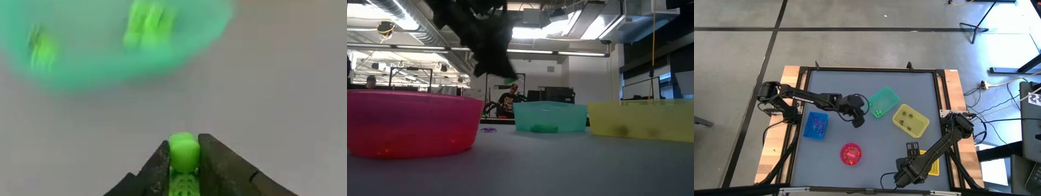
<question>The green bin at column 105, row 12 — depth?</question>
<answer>21.8 cm.</answer>
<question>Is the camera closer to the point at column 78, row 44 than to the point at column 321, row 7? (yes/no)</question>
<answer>Yes.</answer>
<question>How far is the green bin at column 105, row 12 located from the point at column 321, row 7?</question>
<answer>19.8 cm.</answer>
